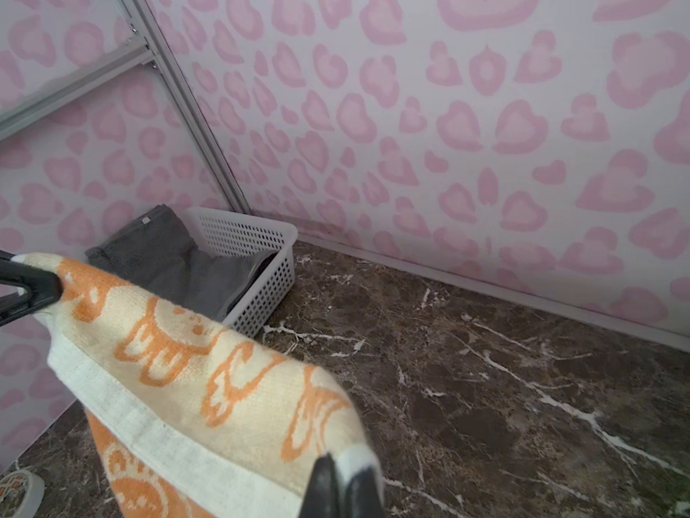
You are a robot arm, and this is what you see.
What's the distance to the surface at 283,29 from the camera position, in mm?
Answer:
539 mm
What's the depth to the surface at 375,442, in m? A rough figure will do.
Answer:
0.48 m
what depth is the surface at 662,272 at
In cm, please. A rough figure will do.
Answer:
45 cm
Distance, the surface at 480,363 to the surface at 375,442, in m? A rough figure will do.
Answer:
0.17 m
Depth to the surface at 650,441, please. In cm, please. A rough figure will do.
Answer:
40 cm
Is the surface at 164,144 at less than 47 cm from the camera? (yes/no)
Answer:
No
